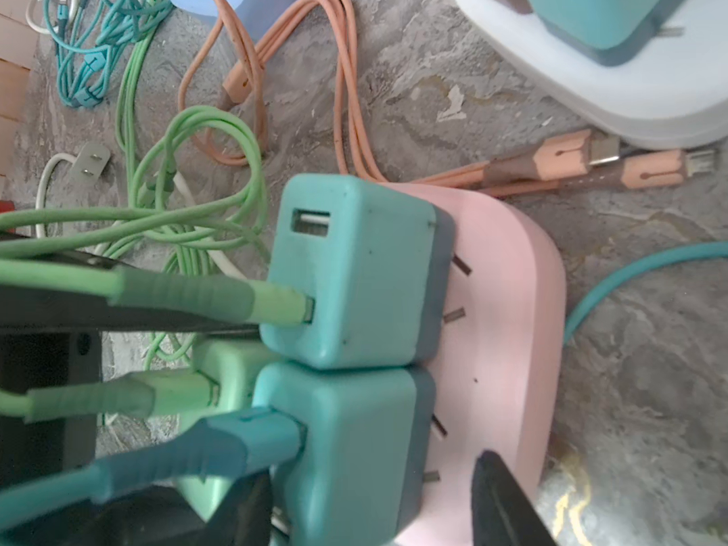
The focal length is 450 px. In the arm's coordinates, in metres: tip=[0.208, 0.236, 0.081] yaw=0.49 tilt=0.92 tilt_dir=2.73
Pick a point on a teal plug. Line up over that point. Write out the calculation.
Teal plug: at (363, 240)
Where the gripper would land: (371, 475)
Offset right in the image ≈ 0.004 m
Offset up in the image ≈ 0.046 m
Image right, in the arm's axes = (cos(yaw), sin(yaw)) = (cos(0.49), sin(0.49)) = (0.882, 0.471)
Image up, in the arm's axes = (-sin(yaw), cos(yaw)) = (-0.471, 0.882)
Move = offset right × image right + offset up × image up = 0.004 × (0.882, 0.471) + 0.046 × (-0.471, 0.882) = (-0.018, 0.042) m
New position = tip + move = (0.208, 0.236) + (-0.018, 0.042) = (0.190, 0.278) m
Distance to move = √((-0.018)² + 0.042²) = 0.046 m
Lined up to begin with (within 0.02 m)? 0.046 ≥ 0.02, so no
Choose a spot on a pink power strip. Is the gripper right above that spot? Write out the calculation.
Pink power strip: at (494, 370)
Where the gripper would land: (371, 475)
Offset right in the image ≈ 0.016 m
Offset up in the image ≈ 0.019 m
Image right, in the arm's axes = (cos(yaw), sin(yaw)) = (cos(0.49), sin(0.49)) = (0.882, 0.471)
Image up, in the arm's axes = (-sin(yaw), cos(yaw)) = (-0.471, 0.882)
Move = offset right × image right + offset up × image up = 0.016 × (0.882, 0.471) + 0.019 × (-0.471, 0.882) = (0.005, 0.024) m
New position = tip + move = (0.208, 0.236) + (0.005, 0.024) = (0.213, 0.260) m
Distance to move = √(0.005² + 0.024²) = 0.025 m
Lined up (within 0.02 m)? 0.025 ≥ 0.02, so no
